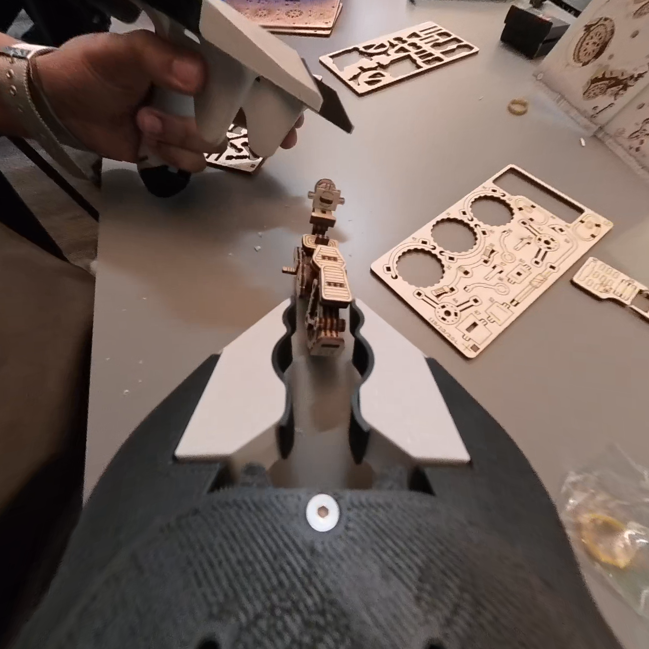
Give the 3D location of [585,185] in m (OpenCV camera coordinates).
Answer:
(0.215, -0.115, 0.225)

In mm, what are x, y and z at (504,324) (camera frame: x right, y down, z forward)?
(114, 0, 173)

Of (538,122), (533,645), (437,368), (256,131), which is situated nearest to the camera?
(533,645)

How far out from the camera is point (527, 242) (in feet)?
0.654

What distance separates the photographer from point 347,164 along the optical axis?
0.245m

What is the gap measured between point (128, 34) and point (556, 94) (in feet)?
1.144

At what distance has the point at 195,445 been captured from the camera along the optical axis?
0.065 metres

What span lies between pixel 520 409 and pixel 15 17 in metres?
1.512

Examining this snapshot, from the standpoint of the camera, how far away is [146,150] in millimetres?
205

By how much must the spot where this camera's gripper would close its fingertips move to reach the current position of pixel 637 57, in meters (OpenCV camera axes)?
(0.248, -0.197, 0.063)

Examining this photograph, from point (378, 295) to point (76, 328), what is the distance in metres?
0.206

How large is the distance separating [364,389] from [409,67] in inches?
15.56

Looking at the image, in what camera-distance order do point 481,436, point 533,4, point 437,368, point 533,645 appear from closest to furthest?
point 533,645
point 481,436
point 437,368
point 533,4

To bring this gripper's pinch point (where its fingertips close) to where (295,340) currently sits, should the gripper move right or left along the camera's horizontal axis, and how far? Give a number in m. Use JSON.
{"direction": "left", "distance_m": 0.019}

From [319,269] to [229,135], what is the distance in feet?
0.715

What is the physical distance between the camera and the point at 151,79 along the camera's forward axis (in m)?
0.159

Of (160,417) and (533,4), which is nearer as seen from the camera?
(160,417)

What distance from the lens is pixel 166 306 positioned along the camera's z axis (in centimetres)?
18.9

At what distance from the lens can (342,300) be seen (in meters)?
0.125

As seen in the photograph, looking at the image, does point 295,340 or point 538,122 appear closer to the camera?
point 295,340

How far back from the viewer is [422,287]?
186mm

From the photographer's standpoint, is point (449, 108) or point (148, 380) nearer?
point (148, 380)

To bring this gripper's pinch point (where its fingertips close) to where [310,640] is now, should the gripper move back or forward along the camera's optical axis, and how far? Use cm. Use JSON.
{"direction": "back", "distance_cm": 11.6}

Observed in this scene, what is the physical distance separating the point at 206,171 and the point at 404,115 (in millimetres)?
202

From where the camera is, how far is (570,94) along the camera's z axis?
250mm

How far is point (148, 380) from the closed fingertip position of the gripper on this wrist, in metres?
0.120

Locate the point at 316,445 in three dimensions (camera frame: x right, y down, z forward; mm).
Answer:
(-5, 66, 149)
